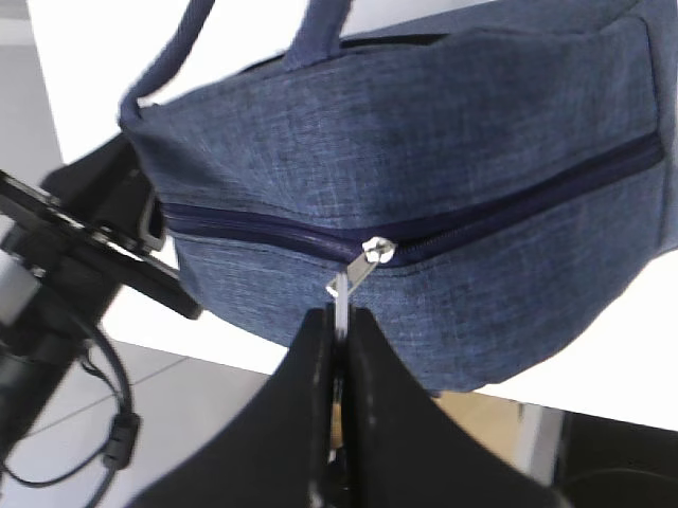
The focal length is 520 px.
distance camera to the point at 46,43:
0.633 m
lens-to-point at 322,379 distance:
0.087 m
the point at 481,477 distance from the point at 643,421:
0.311 m
